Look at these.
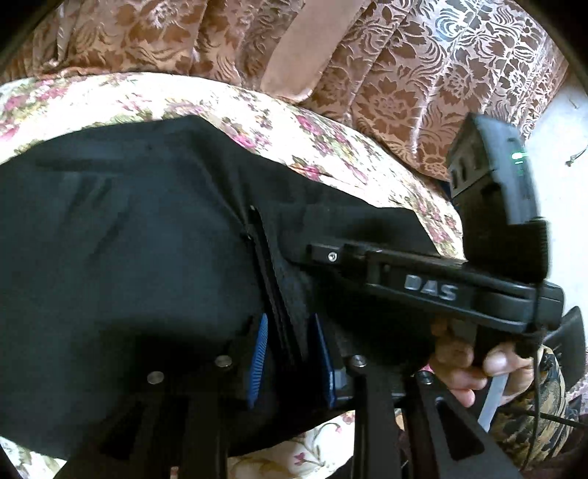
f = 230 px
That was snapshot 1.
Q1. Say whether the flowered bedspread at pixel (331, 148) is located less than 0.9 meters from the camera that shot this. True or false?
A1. true

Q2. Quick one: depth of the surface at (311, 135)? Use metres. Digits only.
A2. 0.371

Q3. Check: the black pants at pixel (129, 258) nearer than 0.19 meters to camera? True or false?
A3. true

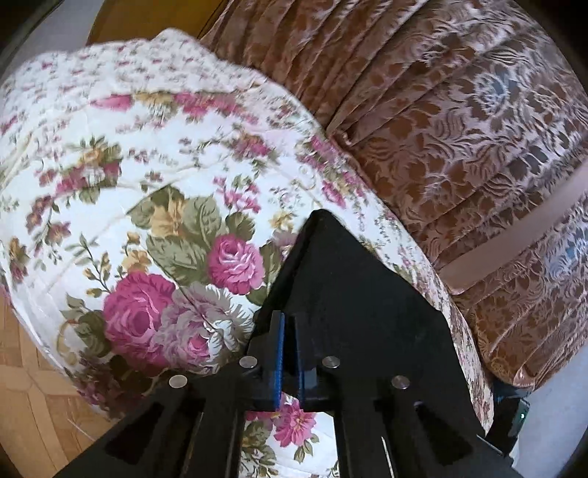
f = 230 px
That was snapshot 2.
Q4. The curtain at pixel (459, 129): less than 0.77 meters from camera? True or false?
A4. true

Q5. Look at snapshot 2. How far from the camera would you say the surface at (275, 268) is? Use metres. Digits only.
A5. 0.209

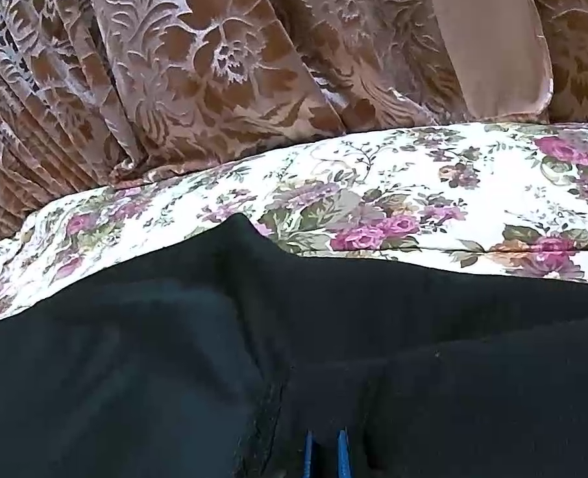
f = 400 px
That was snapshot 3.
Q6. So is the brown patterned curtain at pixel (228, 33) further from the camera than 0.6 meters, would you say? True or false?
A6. false

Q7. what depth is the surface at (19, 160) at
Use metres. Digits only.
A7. 0.616

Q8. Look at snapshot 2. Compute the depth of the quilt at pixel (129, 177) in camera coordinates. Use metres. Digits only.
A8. 0.141

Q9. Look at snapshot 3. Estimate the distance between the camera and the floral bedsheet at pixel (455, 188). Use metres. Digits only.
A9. 0.287

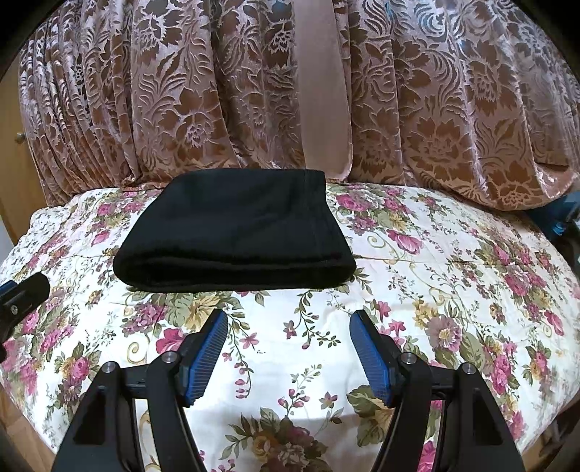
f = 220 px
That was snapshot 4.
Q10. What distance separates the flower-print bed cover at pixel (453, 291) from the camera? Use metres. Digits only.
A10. 0.253

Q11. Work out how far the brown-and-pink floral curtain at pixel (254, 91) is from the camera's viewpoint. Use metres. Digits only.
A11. 0.357

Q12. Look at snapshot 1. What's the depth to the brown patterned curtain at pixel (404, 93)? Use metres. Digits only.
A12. 0.416

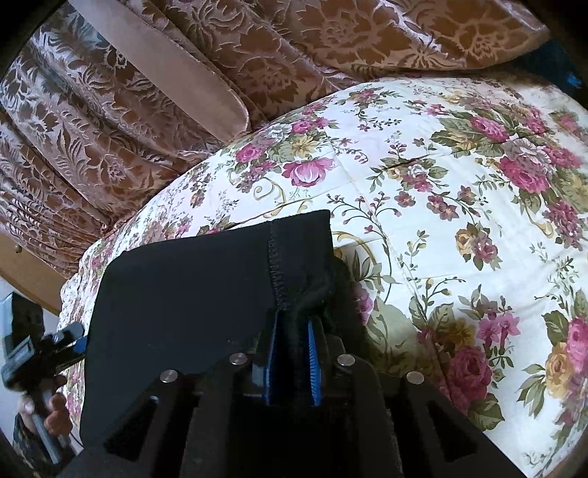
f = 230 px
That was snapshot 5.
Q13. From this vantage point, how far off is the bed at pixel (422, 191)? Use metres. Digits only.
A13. 0.172

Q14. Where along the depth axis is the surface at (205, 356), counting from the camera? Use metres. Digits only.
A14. 0.139

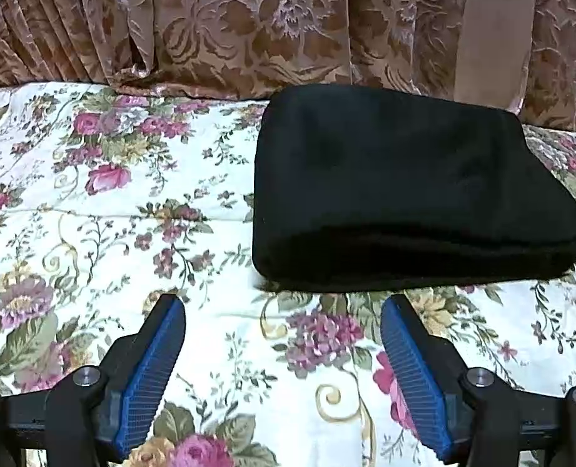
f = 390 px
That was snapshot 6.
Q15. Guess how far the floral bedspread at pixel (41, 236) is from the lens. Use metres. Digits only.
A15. 0.318

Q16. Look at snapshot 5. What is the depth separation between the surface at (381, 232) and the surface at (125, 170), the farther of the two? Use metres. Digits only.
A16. 0.238

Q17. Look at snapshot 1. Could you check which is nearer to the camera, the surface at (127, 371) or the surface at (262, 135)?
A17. surface at (127, 371)

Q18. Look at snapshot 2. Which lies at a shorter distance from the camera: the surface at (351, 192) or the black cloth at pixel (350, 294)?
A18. black cloth at pixel (350, 294)

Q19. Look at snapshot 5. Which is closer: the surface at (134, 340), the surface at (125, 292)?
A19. surface at (134, 340)

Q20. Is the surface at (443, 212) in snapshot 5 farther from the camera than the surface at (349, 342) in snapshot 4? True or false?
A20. false

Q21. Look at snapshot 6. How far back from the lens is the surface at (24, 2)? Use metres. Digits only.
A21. 0.415

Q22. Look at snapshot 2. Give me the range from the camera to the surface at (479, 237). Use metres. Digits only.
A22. 0.502

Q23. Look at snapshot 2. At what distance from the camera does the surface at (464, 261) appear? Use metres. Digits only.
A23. 0.540

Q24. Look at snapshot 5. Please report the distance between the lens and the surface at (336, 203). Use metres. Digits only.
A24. 0.209

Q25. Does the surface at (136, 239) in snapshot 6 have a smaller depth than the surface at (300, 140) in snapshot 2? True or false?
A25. true

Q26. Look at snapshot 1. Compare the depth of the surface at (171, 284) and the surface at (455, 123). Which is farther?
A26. surface at (455, 123)

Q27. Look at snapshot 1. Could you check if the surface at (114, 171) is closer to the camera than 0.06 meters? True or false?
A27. false

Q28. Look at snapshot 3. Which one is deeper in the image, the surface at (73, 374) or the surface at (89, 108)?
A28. surface at (89, 108)

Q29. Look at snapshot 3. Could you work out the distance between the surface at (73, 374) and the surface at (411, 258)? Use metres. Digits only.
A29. 0.196

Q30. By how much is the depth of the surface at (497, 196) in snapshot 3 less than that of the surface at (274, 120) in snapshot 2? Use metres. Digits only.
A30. 0.122

